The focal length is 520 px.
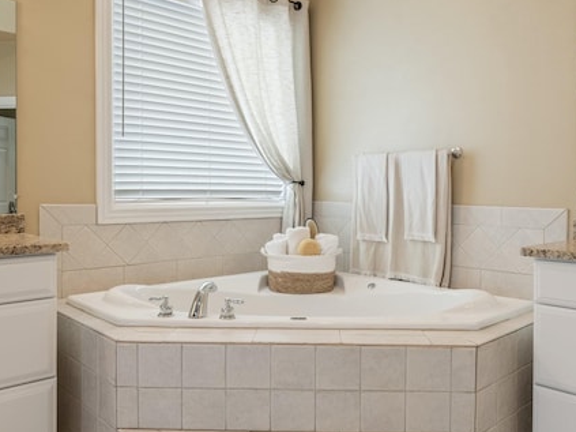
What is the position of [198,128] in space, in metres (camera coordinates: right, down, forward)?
(-0.54, -0.53, 3.13)

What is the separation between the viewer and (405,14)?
295 cm

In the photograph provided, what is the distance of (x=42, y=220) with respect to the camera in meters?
2.47

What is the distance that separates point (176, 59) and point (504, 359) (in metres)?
2.31

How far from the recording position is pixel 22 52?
239 cm

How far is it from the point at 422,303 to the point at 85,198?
1.76 m

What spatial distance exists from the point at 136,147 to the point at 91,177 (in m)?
0.32

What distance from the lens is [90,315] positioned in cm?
220

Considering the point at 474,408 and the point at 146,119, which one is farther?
the point at 146,119

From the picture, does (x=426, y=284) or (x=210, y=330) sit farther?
(x=426, y=284)

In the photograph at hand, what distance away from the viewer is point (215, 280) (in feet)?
9.48

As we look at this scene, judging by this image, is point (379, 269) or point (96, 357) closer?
point (96, 357)

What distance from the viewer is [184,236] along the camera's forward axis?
3.00 meters

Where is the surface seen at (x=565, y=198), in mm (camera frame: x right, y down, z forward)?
(1256, -81, 2323)

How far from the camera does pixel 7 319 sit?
187cm

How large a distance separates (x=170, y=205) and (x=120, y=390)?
127 cm

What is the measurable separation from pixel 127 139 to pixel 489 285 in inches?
80.2

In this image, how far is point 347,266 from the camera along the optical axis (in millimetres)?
3304

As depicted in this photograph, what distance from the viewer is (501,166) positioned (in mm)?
2547

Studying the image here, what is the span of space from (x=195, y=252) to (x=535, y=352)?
73.0 inches

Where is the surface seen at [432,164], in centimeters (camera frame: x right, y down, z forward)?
(77, -28, 276)
